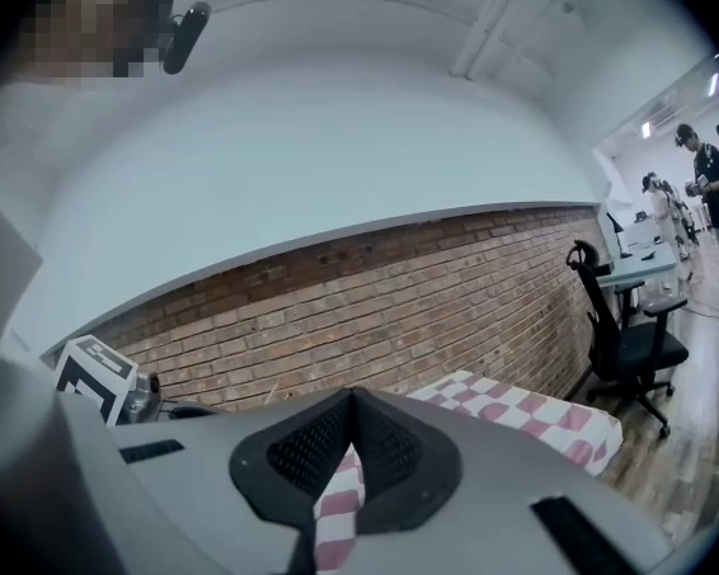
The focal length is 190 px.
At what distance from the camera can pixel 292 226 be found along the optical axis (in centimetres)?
62.0

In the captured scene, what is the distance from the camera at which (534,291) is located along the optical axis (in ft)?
2.95

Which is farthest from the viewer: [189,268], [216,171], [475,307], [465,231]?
[465,231]

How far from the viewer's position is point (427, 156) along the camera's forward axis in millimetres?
768

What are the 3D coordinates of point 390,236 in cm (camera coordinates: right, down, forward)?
(13.5, -22.2, 81.7)

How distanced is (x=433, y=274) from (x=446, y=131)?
2.656ft

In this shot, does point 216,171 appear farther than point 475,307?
No

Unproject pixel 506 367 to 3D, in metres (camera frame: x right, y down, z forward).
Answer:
(0.743, 0.398, 0.788)

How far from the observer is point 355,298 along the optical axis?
0.75 meters

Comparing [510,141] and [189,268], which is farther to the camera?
[510,141]

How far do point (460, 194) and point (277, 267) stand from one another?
2.751ft

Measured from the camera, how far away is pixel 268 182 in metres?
0.64

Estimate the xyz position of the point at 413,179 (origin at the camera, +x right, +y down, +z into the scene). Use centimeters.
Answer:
(22.3, -44.9, 72.7)

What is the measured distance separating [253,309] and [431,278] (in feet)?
2.44

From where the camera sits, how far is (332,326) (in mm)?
715

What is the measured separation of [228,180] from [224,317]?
54.2 cm

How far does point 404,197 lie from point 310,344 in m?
0.67

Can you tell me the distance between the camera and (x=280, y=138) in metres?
0.68

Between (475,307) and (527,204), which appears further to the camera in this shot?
(527,204)

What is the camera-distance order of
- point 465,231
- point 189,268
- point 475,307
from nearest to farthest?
point 189,268, point 475,307, point 465,231

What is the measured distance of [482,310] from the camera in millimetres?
821

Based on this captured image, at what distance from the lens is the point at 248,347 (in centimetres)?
65.6

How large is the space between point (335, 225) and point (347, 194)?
135mm
